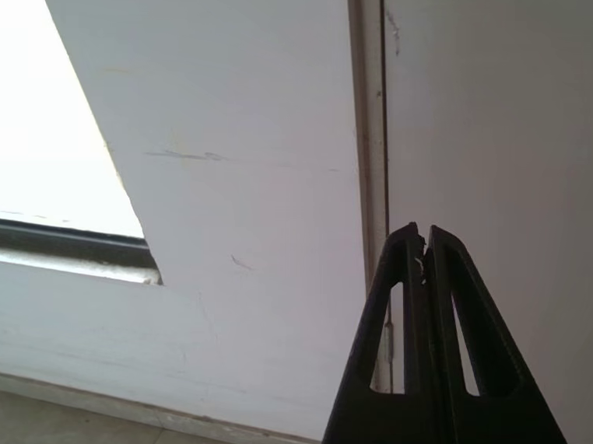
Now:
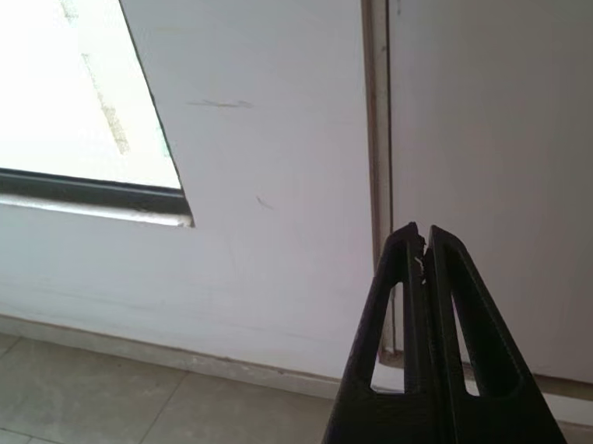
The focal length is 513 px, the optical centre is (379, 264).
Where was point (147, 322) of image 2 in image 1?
[116, 378]
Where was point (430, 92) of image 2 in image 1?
[436, 143]
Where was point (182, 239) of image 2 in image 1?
[148, 296]
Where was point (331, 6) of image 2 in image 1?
[313, 44]
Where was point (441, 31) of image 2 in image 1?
[450, 74]
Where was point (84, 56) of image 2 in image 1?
[28, 93]
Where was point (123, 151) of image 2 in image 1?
[80, 197]
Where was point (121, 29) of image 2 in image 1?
[67, 64]
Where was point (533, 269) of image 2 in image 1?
[554, 339]
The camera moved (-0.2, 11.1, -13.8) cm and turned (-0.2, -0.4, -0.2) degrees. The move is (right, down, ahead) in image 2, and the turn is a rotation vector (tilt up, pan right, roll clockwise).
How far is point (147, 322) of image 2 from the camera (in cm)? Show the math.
Same point in image 1: (116, 378)
Lens distortion: small
Corrected for the turn = (116, 378) rotated by (0.2, 0.4, 0.2) degrees = (120, 375)
Disparity in y = 375 − 322 = 53 px
Pixels from centre = 375 − 264 = 111 px
Depth = (focal length × move down − pixels from centre × move ahead) ÷ disparity = (513 × 11.1 − 111 × (-13.8)) ÷ 53 = (5694.3 − (-1531.8)) ÷ 53 = 7226.1 ÷ 53 = 136.3 cm
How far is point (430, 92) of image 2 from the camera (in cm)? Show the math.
Same point in image 1: (436, 143)
Lens distortion: small
Corrected for the turn = (436, 143) rotated by (0.2, 0.4, 0.2) degrees = (440, 141)
Disparity in y = 141 − 92 = 49 px
Pixels from centre = 141 − 264 = -123 px
Depth = (focal length × move down − pixels from centre × move ahead) ÷ disparity = (513 × 11.1 − (-123) × (-13.8)) ÷ 49 = (5694.3 − 1697.4) ÷ 49 = 3996.9 ÷ 49 = 81.6 cm
